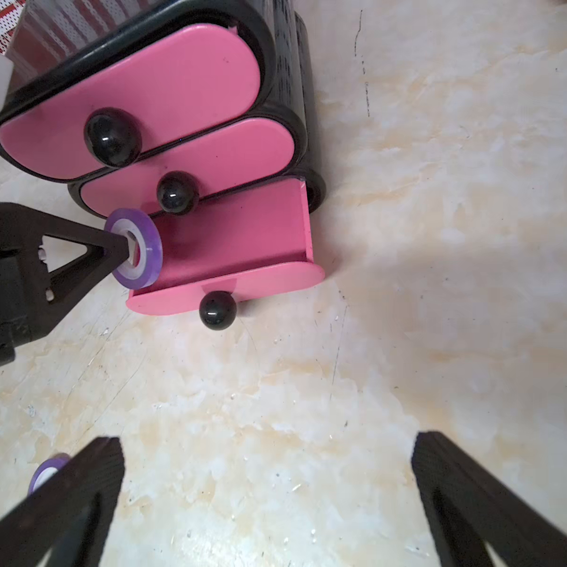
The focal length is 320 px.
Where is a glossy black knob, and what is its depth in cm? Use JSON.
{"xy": [111, 128], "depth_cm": 17.8}
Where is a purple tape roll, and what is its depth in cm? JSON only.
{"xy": [130, 223], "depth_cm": 22.7}
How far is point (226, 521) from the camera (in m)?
0.24
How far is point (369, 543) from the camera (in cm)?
20.4
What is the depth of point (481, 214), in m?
0.24
